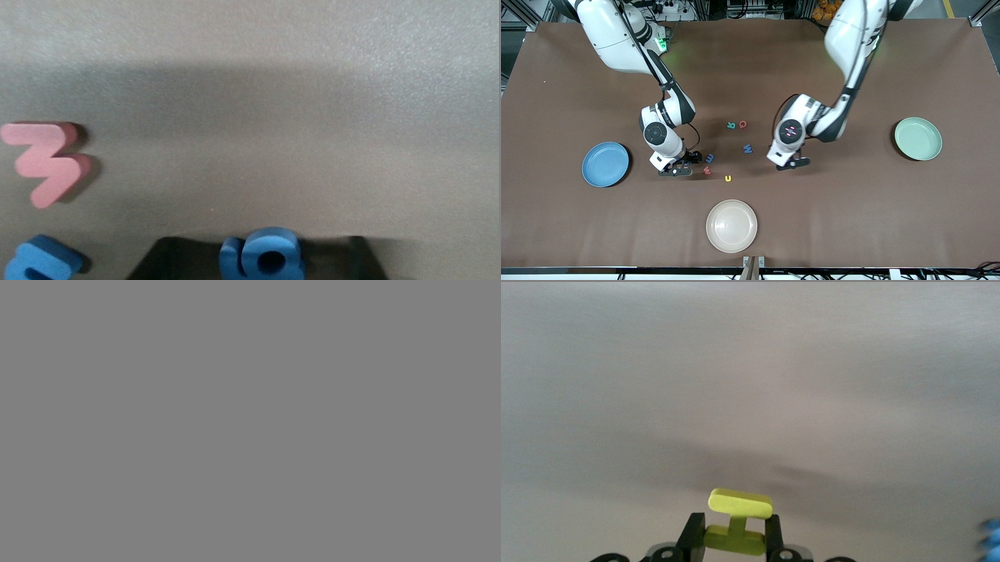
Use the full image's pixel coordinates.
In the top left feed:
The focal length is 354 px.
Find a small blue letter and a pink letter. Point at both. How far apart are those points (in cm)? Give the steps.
Small blue letter: at (263, 261), depth ≈ 14.5 cm
Pink letter: at (47, 161), depth ≈ 13.7 cm
Offset across the image ≈ 9.4 cm
Depth offset = 14.5 - 13.7 = 0.8 cm
Straight-line distance = sqrt(offset across the image^2 + depth offset^2) = sqrt(9.4^2 + 0.8^2) = 9.4 cm
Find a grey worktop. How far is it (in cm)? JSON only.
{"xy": [357, 35], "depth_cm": 13.6}
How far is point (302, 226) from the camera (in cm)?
14.6
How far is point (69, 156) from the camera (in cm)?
13.8
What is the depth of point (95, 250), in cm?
14.9
